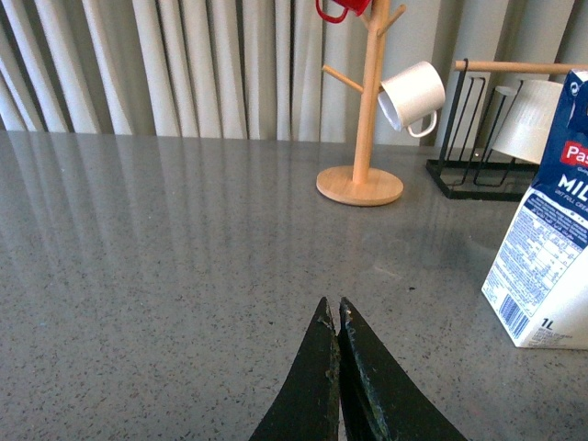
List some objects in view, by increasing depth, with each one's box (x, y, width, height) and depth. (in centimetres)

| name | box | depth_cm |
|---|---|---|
| blue white milk carton | [482, 71, 106, 278] | 27.2 |
| white mug | [379, 62, 66, 76] | 46.2 |
| white mug | [492, 80, 70, 84] | 48.1 |
| wooden mug tree | [316, 0, 90, 207] | 54.0 |
| white curtain | [0, 0, 588, 145] | 68.8 |

